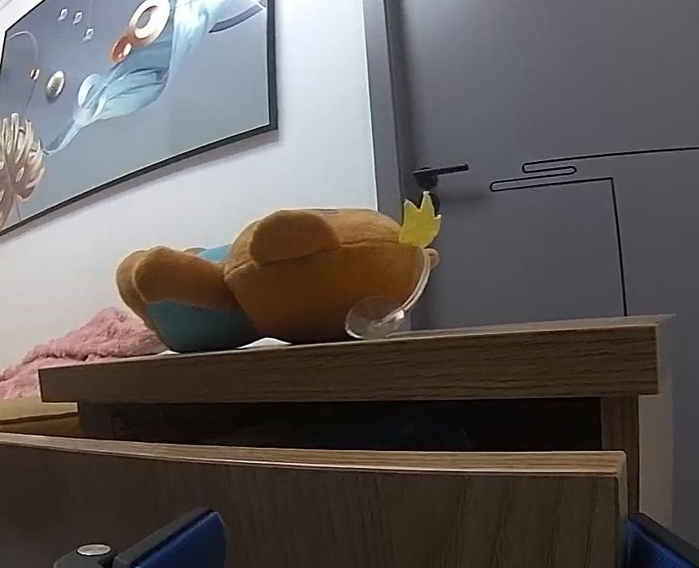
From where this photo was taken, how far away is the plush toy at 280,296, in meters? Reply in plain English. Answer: It's roughly 0.30 m from the lens.
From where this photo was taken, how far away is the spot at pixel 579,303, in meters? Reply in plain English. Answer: It's roughly 1.23 m from the lens.
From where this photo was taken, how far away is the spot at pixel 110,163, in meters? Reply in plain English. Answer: It's roughly 1.79 m from the lens.
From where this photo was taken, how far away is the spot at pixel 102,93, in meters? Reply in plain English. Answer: It's roughly 1.83 m from the lens.
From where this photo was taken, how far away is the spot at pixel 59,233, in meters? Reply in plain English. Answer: It's roughly 1.93 m from the lens.
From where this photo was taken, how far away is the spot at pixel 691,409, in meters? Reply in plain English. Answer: It's roughly 1.11 m from the lens.
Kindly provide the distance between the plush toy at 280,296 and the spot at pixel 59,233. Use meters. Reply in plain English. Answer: My estimate is 1.91 m.
